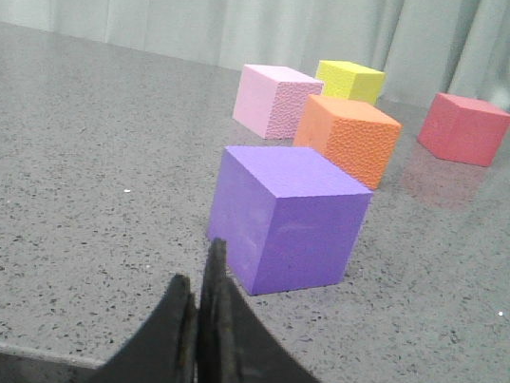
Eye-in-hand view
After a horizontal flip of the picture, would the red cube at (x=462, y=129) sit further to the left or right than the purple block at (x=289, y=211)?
Left.
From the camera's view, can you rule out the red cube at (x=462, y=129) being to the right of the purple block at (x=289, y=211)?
No.
